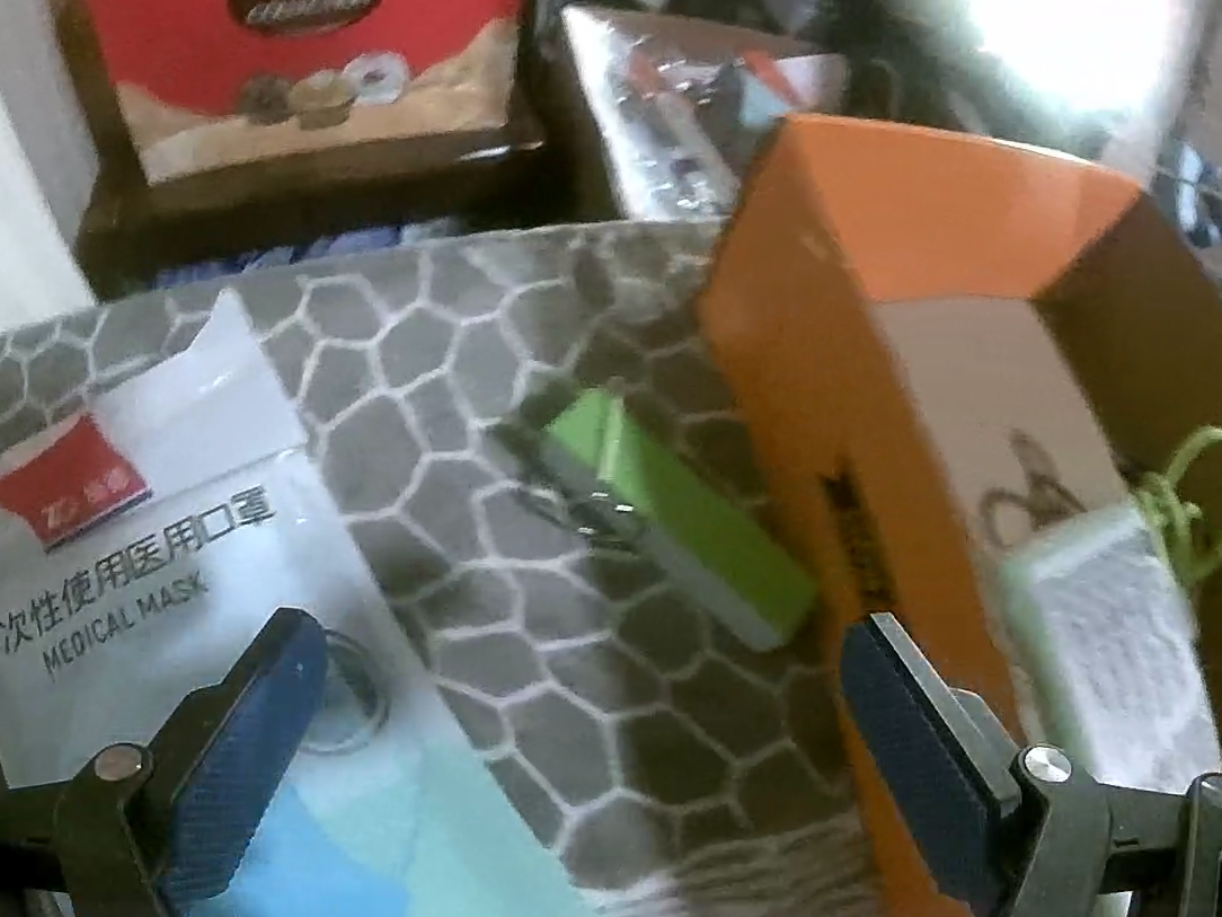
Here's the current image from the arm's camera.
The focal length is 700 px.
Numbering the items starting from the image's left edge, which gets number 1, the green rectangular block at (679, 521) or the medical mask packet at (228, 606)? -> The medical mask packet
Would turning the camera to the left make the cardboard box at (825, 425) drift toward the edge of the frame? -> Yes
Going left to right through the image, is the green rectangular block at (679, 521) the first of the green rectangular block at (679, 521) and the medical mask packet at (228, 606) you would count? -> No
